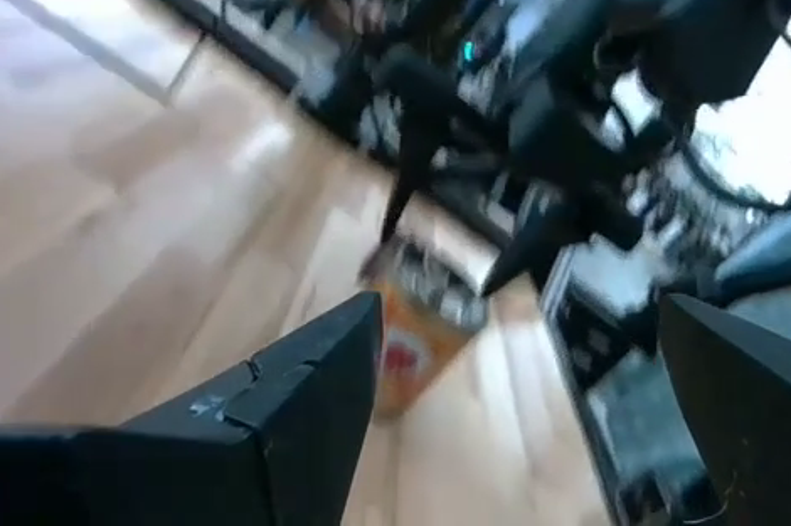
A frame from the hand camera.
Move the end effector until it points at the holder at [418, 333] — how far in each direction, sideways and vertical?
left: 4.4 centimetres, down: 12.3 centimetres
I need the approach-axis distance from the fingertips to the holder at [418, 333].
around 20.1 centimetres
